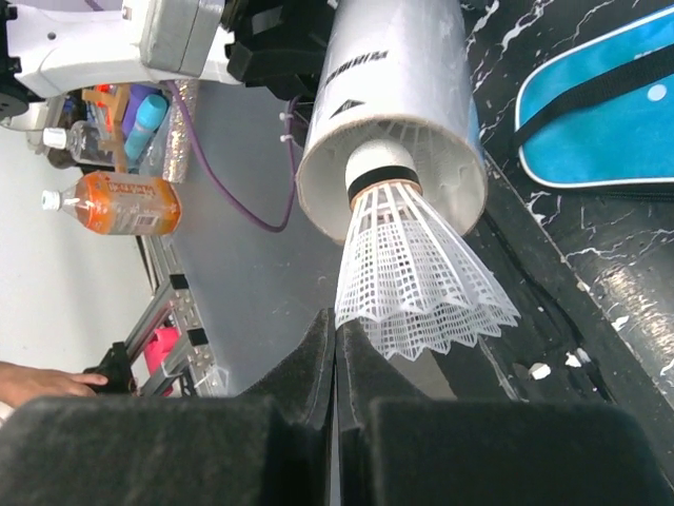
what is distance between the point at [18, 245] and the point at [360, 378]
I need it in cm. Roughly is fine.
approximately 259 centimeters
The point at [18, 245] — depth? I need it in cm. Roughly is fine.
approximately 217 centimeters
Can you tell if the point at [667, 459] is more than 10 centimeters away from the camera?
yes
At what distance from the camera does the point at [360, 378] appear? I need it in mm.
approximately 86 millimeters
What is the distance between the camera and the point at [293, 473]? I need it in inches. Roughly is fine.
approximately 2 inches
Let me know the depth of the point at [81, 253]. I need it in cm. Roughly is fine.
approximately 232 centimeters
